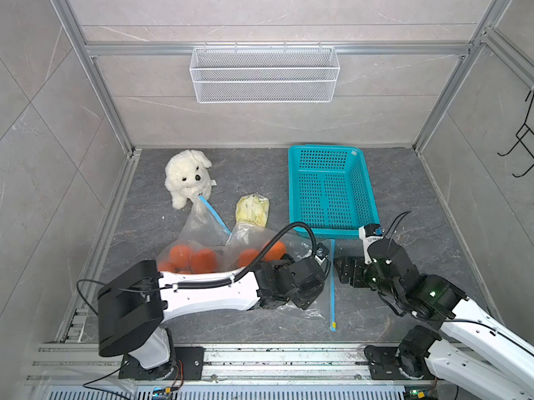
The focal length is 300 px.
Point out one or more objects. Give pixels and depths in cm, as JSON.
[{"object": "white plush dog", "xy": [188, 177], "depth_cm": 91.6}]
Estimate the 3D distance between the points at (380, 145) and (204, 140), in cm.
73.4
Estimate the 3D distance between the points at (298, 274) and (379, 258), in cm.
16.2
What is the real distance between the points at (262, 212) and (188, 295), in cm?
55.0
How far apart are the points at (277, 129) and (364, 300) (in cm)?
68.0
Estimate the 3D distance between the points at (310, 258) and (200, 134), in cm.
77.9
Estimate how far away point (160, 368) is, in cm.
63.9
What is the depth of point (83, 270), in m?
0.960
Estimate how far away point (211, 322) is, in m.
0.815
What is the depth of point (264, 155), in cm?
120.8
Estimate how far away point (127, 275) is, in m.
0.466
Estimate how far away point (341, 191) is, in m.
1.087
